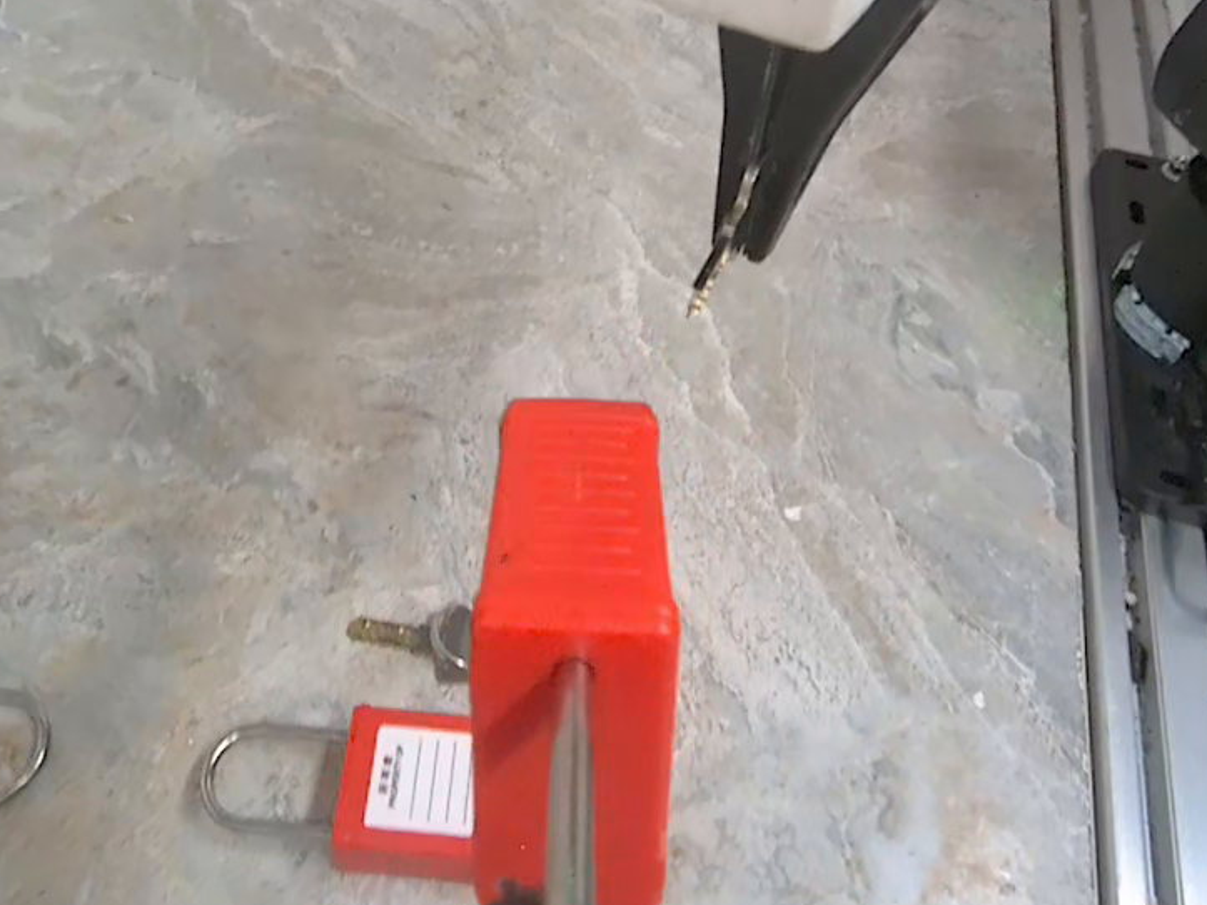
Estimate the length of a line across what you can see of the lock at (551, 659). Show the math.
Real size ≈ 2.0 cm
Edges: (471, 657), (678, 664)
Size in the image = sqrt((678 - 471)^2 + (664 - 657)^2) = 207 px
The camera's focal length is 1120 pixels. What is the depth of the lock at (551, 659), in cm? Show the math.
Distance from the camera = focal length * real size / size in the image = 1120 * 2.0 / 207 = 10.8 cm
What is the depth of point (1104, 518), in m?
0.415
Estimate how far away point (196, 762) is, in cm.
33.8
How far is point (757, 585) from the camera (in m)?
0.389
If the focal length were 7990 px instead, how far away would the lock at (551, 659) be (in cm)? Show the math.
Distance from the camera = focal length * real size / size in the image = 7990 * 2.0 / 207 = 77.2 cm
